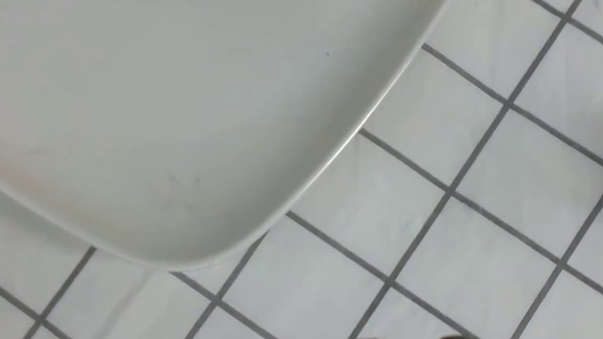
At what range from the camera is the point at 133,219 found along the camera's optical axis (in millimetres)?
264

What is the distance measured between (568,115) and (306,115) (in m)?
0.099

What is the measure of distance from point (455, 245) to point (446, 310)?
0.024 m

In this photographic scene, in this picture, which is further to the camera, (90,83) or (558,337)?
(90,83)

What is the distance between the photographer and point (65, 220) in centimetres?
25.8

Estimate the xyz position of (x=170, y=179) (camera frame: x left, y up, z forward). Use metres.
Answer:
(0.047, -0.004, 0.269)

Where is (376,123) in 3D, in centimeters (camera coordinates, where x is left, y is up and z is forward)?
(-2.8, 1.8, 27.3)

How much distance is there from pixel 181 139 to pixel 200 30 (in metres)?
0.043

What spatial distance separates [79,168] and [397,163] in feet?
0.381

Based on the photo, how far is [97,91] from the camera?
0.918 feet

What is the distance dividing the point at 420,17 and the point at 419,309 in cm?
10.6

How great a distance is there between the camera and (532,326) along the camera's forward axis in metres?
0.250

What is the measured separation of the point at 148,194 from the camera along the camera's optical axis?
0.268 m

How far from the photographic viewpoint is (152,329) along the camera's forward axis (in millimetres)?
266

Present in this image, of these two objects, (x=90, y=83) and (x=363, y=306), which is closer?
(x=363, y=306)

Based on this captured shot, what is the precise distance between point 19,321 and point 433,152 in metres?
0.163

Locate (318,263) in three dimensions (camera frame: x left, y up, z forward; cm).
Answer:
(-0.6, -3.5, 26.4)

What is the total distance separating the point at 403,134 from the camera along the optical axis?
0.271 m

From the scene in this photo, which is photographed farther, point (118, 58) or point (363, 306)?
point (118, 58)

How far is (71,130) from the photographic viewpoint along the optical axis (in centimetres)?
27.8

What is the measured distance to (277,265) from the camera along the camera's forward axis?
26.6 cm
